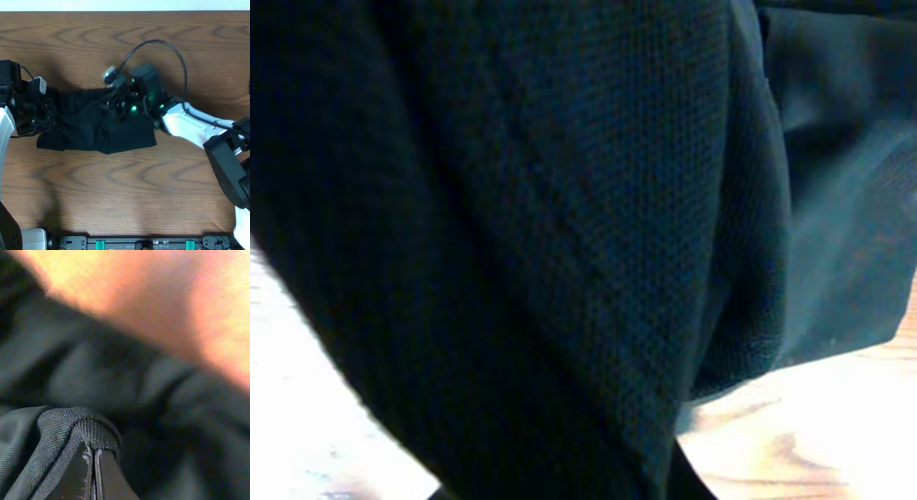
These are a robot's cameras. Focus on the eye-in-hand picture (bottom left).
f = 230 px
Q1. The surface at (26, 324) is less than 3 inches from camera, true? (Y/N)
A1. N.

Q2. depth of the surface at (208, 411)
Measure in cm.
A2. Approximately 16.5 centimeters.

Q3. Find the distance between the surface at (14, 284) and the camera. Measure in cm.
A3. Approximately 15.5 centimeters.

